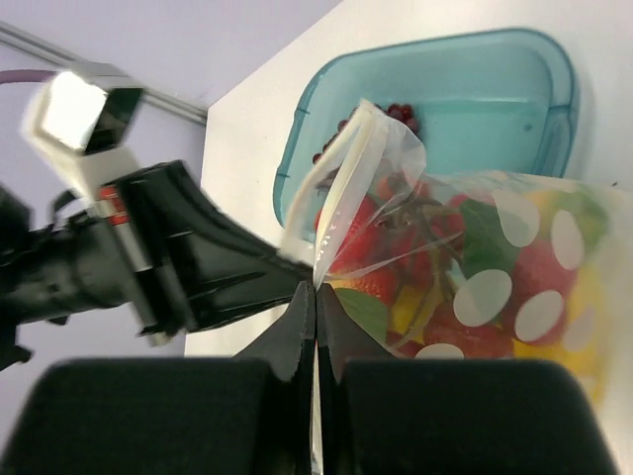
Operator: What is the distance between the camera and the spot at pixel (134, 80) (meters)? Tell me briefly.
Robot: Its depth is about 0.21 m.
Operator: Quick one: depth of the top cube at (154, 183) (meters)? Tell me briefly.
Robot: This photo doesn't show any top cube.
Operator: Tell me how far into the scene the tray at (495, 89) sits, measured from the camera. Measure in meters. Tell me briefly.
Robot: The camera is 0.42 m from the tray at (495, 89).
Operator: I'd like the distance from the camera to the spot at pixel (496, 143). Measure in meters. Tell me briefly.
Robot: It's about 0.42 m away.
